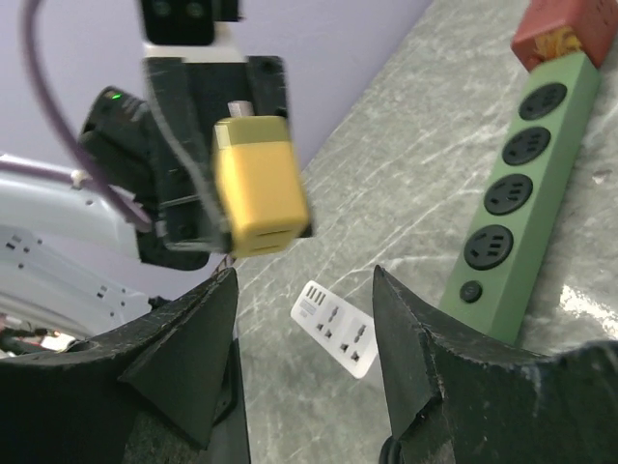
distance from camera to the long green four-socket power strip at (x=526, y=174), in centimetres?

27.6 centimeters

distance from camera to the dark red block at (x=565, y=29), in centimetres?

29.3 centimeters

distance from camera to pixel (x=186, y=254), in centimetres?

32.9 centimeters

